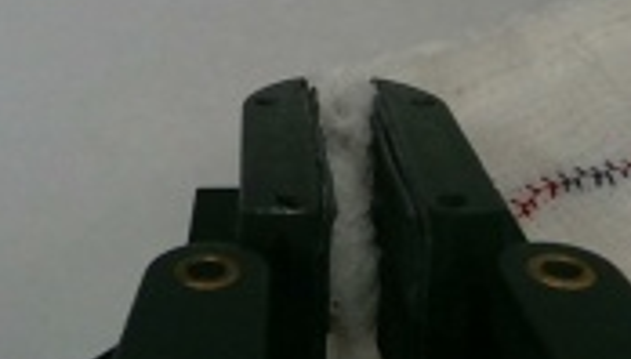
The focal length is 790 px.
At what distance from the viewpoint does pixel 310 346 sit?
0.256 feet

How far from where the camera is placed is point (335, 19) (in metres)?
0.158

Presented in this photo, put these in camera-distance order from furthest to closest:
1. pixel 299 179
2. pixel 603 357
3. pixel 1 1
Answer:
pixel 1 1 > pixel 299 179 > pixel 603 357

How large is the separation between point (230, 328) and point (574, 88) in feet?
0.213

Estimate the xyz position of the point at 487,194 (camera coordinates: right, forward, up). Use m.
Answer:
(0.016, 0.074, -0.001)

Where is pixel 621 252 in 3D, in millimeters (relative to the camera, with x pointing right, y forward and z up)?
(35, 95, -8)

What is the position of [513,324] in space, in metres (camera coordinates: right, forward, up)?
(0.016, 0.065, -0.011)

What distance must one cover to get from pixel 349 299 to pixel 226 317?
2.9cm

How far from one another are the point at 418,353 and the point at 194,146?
8.3 centimetres

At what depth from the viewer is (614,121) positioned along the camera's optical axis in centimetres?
10.2

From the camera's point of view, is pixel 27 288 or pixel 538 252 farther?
pixel 27 288

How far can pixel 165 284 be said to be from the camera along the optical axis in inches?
2.62

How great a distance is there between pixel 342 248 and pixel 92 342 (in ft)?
0.200

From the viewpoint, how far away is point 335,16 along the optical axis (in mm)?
159

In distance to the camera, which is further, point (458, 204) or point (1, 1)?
point (1, 1)

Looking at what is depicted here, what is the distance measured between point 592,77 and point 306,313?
0.055 m

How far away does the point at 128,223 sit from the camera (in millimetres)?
143

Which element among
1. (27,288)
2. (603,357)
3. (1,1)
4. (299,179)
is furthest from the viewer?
(1,1)

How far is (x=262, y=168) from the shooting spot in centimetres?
8.1

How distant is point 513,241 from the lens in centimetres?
7.3

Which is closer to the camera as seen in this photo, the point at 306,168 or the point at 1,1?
the point at 306,168

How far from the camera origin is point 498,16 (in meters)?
0.154
